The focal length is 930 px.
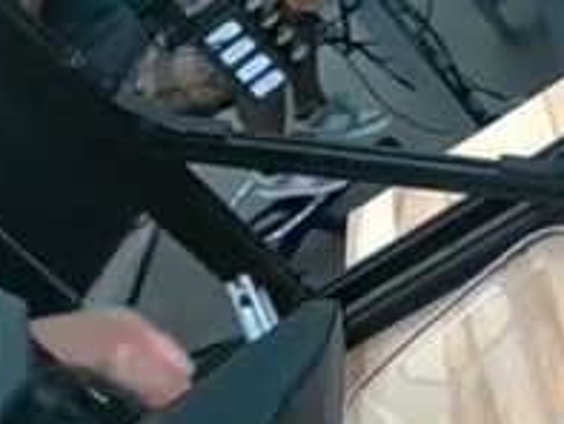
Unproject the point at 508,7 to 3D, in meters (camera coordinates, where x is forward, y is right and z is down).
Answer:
(2.686, 0.671, -0.608)

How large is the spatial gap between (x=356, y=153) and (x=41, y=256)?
305.4 cm

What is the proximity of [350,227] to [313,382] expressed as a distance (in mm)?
780

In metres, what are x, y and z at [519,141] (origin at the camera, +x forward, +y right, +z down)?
(0.767, 0.201, -0.059)

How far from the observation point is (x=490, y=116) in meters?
1.82

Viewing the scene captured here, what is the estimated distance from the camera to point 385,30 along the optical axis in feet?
6.08

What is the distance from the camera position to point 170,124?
0.64m

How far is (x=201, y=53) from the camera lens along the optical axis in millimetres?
1953

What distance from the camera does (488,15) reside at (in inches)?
107.75

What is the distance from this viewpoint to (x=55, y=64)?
59.8 cm

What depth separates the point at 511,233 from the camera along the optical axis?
0.67 m

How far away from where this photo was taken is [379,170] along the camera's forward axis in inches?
25.51

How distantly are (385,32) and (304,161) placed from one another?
1270 mm

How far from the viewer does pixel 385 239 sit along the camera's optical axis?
0.81m

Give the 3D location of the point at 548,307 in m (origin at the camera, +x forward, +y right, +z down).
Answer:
(0.603, 0.177, 0.064)
